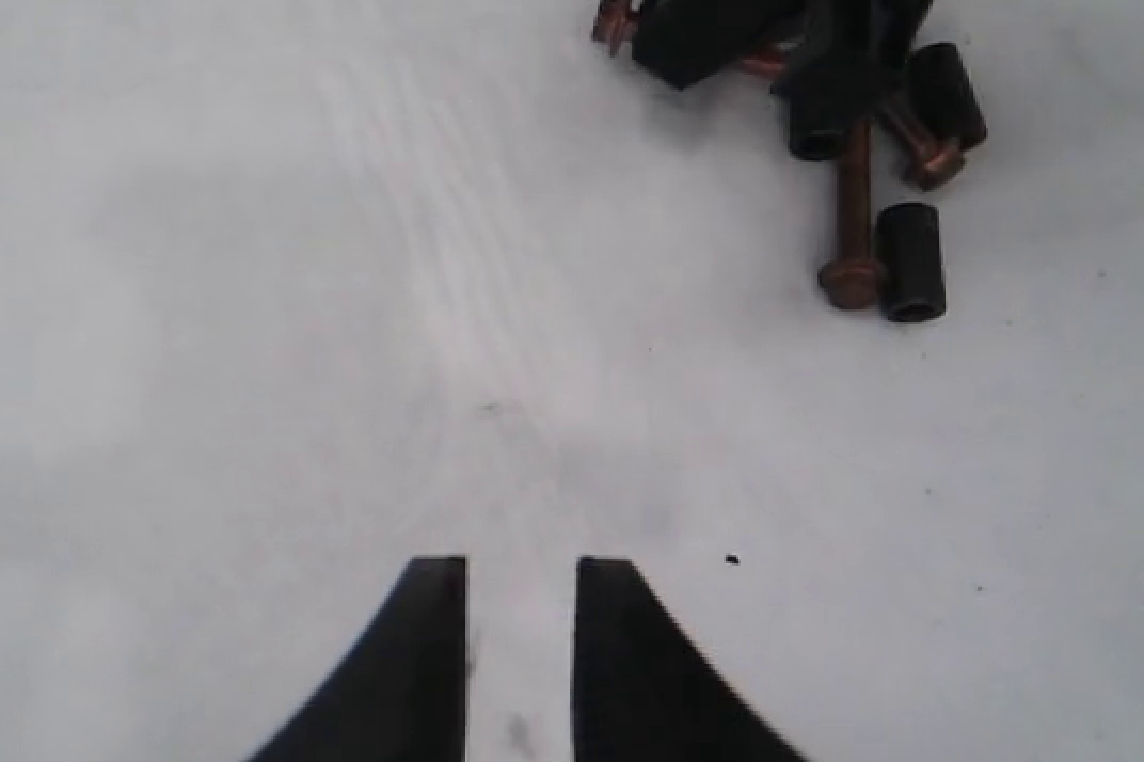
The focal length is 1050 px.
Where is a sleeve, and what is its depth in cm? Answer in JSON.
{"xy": [908, 259], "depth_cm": 32.9}
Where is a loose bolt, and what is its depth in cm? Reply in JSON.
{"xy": [856, 210], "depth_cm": 34.0}
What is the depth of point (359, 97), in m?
0.346
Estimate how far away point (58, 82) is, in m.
0.327
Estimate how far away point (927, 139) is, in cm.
34.2
